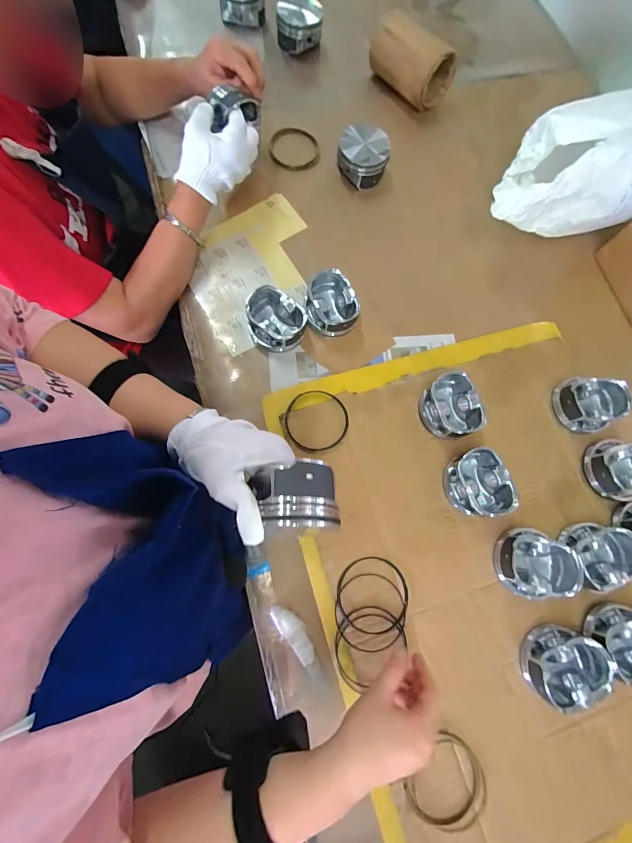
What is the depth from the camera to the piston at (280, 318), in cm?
52.4
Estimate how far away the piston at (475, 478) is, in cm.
47.6
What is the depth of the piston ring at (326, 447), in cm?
50.6
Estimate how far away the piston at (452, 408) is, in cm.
50.4
